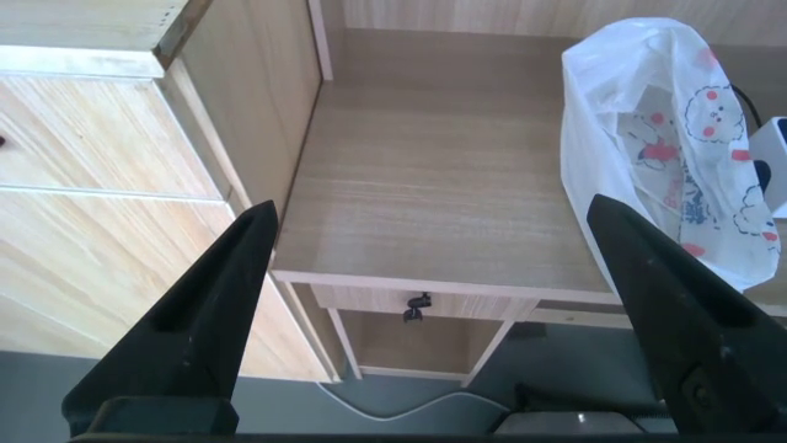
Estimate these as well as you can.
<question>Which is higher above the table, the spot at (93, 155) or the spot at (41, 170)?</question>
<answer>The spot at (93, 155) is higher.</answer>
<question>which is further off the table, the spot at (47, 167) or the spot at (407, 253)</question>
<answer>The spot at (47, 167) is higher.</answer>
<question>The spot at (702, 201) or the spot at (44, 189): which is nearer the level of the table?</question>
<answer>It's the spot at (702, 201).</answer>
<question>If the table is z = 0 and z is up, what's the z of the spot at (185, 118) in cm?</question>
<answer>It's 19.3 cm up.</answer>
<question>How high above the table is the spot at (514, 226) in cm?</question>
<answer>Its height is 0.0 cm.</answer>
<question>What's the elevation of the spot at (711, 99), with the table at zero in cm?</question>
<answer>It's 8.3 cm up.</answer>
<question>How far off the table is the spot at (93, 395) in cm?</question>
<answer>It's 31.3 cm up.</answer>
